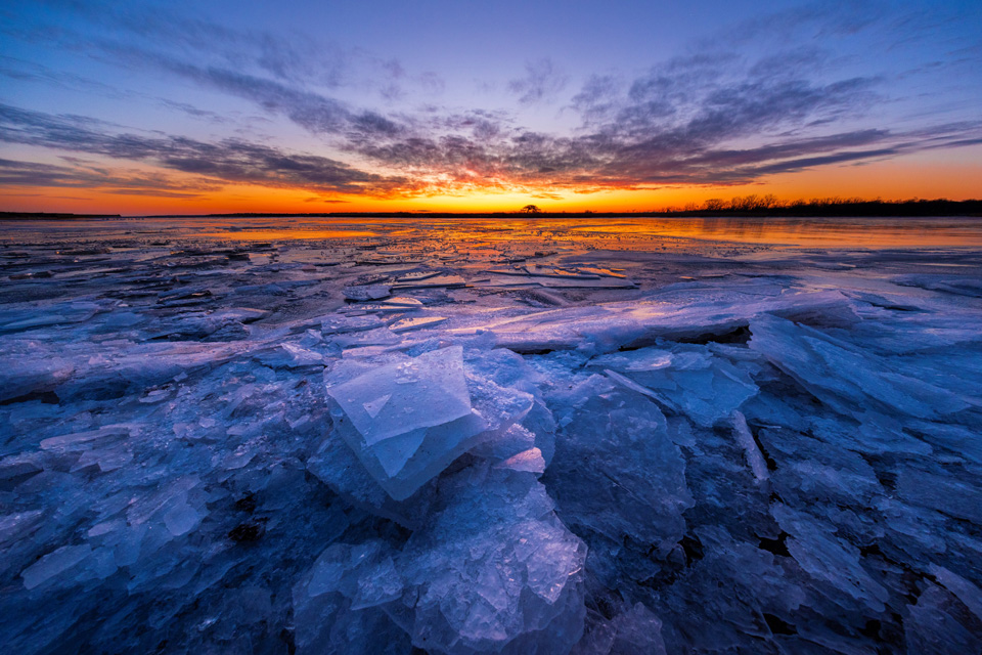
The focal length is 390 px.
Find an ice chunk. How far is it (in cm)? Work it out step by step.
Location: (419, 416)
Endpoints: (333, 430), (532, 397)
Size in pixels = √((532 - 333)² + (430 - 397)²) = 202 px
Real size ≈ 38.0 cm
Depth = focal length · real size / size in pixels = 390 · 38.0 / 202 = 73.4 cm
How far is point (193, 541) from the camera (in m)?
0.699
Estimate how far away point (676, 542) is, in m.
0.703
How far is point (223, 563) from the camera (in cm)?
68.7
